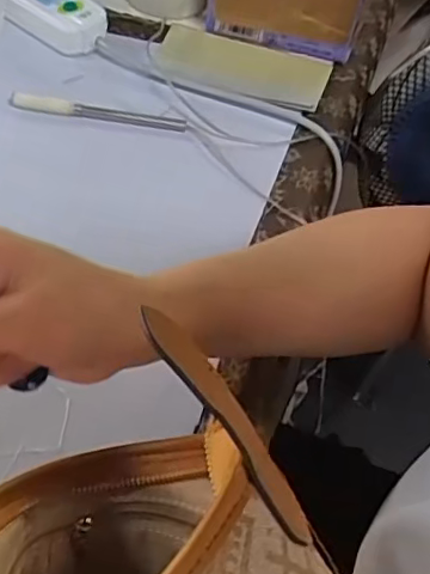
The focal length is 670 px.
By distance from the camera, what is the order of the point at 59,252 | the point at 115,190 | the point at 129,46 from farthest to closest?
the point at 129,46 > the point at 115,190 > the point at 59,252

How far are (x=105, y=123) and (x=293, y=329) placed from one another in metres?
0.278

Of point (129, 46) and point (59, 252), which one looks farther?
point (129, 46)

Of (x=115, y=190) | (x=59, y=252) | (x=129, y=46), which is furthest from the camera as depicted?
(x=129, y=46)

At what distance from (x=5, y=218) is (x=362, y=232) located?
285 mm

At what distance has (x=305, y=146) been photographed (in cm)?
55.6

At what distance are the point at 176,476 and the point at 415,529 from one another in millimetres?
107

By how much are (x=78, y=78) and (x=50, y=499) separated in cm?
39.8

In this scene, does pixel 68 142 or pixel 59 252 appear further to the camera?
pixel 68 142

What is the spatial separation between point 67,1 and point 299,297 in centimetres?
39.1

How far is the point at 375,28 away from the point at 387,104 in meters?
0.110

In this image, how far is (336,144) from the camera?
57.7cm

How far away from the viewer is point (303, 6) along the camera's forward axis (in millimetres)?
582

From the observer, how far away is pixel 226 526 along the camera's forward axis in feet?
0.683

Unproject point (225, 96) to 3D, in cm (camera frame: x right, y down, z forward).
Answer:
(0.8, -16.2, 57.6)

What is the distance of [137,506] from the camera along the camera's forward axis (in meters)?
0.303

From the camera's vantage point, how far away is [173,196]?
0.540 m

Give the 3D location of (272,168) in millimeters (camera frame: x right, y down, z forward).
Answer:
(45, -95, 543)

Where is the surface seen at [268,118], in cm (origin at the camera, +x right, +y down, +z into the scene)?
(4.3, -14.0, 56.7)

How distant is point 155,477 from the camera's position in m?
0.295

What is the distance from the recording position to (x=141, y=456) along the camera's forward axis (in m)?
0.296

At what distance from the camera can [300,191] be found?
0.535m

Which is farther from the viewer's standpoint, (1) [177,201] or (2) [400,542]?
(1) [177,201]
